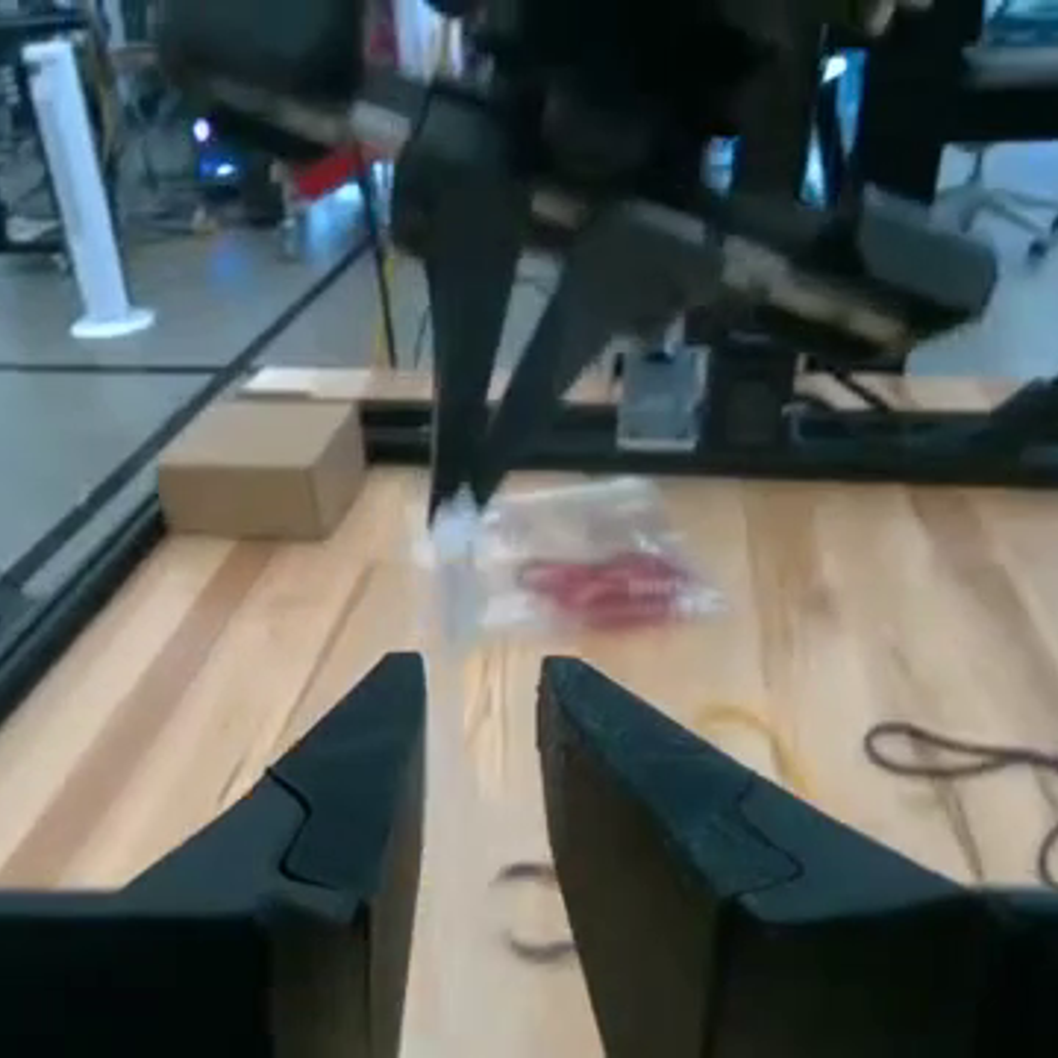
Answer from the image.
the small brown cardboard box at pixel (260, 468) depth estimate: 23 inches
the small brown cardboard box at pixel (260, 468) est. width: 5 inches
